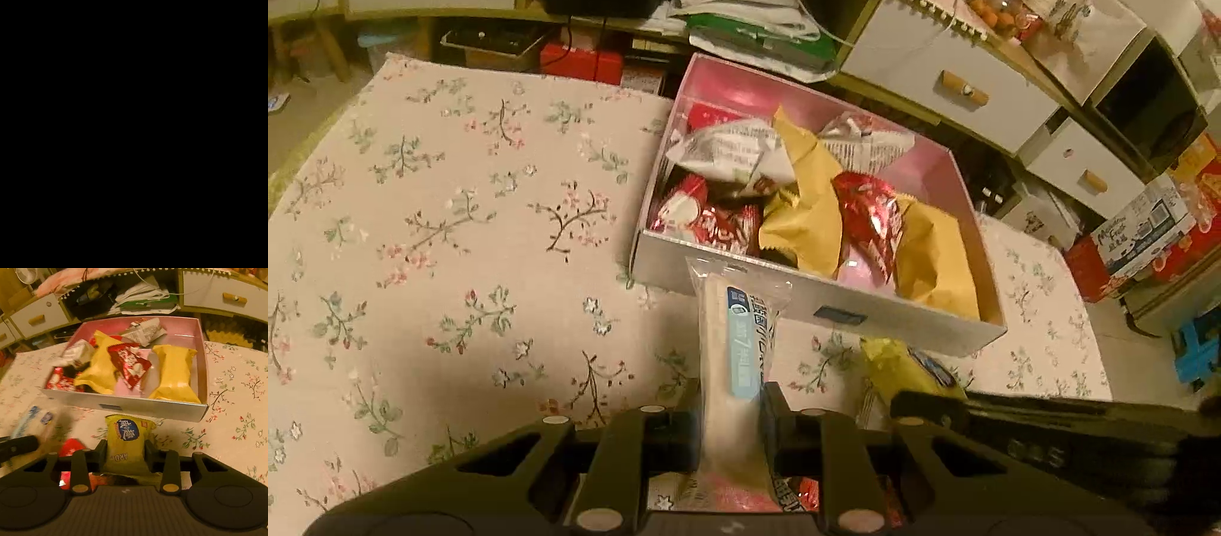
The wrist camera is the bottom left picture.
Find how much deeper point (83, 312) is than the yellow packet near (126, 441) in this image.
47.0 cm.
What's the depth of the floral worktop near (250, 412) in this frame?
18.6 cm.
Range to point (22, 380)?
30.9 cm.
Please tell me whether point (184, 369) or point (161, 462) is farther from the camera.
Point (184, 369).
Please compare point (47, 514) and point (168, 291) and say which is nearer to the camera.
Point (47, 514).
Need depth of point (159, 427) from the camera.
20.1 cm.
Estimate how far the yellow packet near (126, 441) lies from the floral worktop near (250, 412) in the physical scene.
19.7 cm.
